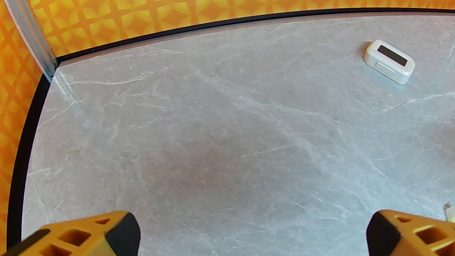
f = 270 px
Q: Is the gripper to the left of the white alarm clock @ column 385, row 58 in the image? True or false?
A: True.
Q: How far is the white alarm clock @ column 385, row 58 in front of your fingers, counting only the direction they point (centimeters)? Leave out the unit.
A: 31.1
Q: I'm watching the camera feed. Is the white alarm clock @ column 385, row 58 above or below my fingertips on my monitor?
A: Above.
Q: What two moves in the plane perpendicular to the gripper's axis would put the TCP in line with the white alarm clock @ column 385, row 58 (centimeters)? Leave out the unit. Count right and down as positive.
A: (24.9, 4.7)
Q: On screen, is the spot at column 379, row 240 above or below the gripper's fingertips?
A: Below.
